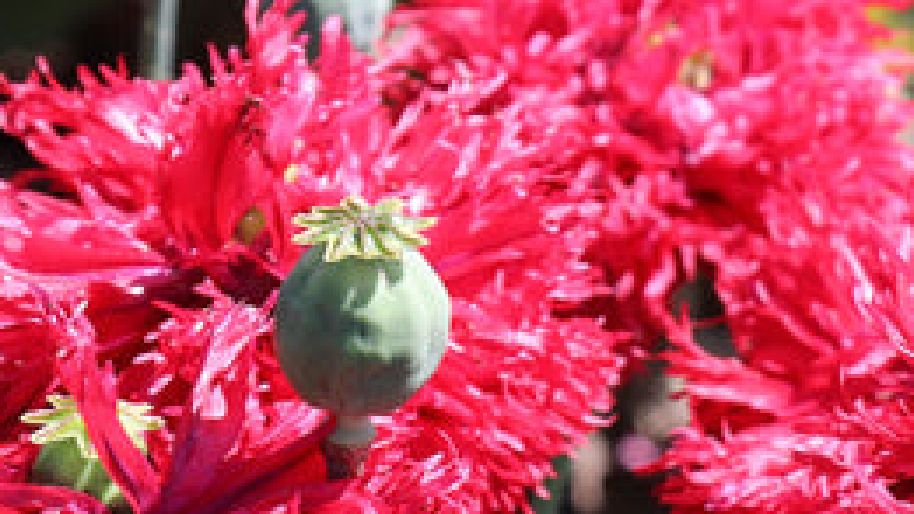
how long the green seed pod located at (362, 312) is?
Answer:
28 mm
Judging by the image, how wide do you think the green seed pod located at (362, 312) is?
Answer:
20 mm
